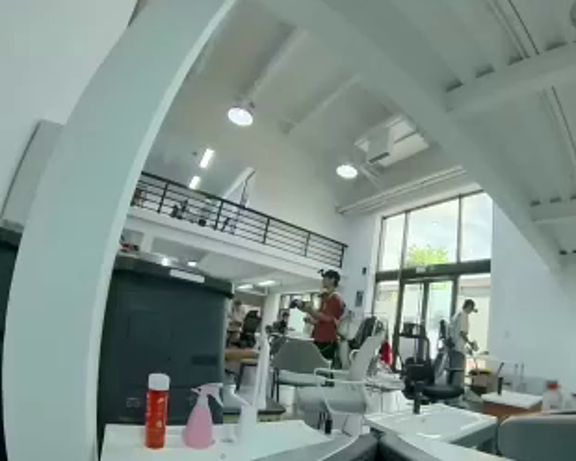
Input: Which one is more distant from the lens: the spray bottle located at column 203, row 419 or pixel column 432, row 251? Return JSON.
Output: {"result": "pixel column 432, row 251"}
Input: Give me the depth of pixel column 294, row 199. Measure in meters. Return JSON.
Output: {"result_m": 7.433}
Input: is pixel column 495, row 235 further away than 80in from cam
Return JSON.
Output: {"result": true}
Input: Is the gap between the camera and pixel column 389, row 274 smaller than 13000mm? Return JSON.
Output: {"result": true}
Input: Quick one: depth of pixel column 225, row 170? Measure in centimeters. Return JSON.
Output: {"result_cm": 698.2}
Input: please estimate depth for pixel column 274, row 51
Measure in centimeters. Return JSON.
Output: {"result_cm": 508.0}
